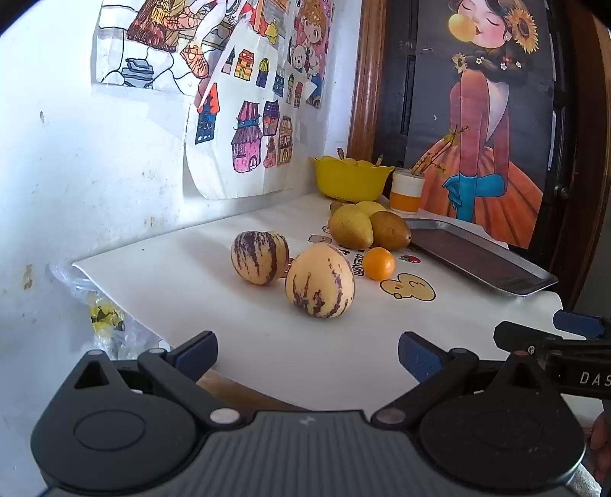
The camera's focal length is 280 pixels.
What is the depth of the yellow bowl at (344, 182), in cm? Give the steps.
Actual size ~ 16.4 cm
Edges: (316, 175), (383, 186)
Apparent size = sqrt((383 - 316)**2 + (186 - 175)**2) = 68 px
Depth = focal length * actual size / apparent size = 280 * 16.4 / 68 = 67.5 cm
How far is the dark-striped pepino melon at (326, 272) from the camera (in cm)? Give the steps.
Actual size ~ 5.0 cm
Edges: (307, 312), (338, 250)
Apparent size = sqrt((338 - 307)**2 + (312 - 250)**2) = 69 px
Depth = focal length * actual size / apparent size = 280 * 5.0 / 69 = 20.3 cm
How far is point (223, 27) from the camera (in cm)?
25.2
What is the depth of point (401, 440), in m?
0.050
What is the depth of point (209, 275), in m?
0.224
